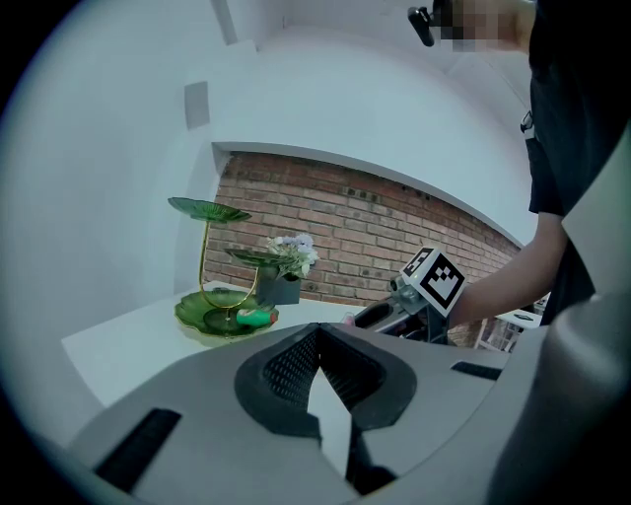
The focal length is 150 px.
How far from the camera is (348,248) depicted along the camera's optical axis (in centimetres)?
75.7

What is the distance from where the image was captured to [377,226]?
0.767m

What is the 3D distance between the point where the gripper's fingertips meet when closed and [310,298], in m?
0.664

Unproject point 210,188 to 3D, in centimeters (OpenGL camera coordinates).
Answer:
(-55.5, 32.8, -64.8)

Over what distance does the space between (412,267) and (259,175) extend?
80.9 centimetres

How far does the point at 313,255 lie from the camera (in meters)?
0.540

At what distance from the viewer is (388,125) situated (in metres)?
0.599

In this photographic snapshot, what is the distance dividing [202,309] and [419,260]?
0.476 m

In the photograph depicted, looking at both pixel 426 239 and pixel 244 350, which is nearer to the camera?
pixel 244 350

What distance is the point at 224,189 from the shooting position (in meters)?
0.702

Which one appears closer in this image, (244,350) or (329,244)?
(244,350)

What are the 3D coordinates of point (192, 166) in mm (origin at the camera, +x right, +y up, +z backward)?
(-551, 380, -494)

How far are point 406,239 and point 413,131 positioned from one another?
2.050 feet

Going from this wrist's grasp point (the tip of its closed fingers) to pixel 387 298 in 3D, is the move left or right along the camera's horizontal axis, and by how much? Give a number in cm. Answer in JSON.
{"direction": "right", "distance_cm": 11.7}

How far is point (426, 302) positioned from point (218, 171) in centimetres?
98.3

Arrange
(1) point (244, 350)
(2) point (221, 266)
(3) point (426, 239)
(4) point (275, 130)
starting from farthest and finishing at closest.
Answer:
(3) point (426, 239) → (2) point (221, 266) → (4) point (275, 130) → (1) point (244, 350)

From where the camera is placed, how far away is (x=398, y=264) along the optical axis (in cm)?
78.0

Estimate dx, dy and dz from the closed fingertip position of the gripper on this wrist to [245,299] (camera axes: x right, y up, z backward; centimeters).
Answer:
(-19.6, -7.2, -24.9)

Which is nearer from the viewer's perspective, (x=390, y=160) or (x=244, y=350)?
(x=244, y=350)

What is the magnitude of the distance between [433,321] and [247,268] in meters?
0.758

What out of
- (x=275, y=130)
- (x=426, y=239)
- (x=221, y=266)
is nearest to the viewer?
(x=275, y=130)

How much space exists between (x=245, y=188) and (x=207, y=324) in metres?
0.679

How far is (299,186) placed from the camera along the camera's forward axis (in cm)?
73.2

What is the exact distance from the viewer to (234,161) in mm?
700

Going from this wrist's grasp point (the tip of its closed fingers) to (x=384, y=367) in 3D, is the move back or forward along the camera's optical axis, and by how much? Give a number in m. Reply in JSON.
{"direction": "back", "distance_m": 0.060}

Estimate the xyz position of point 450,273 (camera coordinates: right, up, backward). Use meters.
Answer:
(0.166, -0.028, -0.148)

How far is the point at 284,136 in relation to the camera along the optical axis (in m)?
0.572
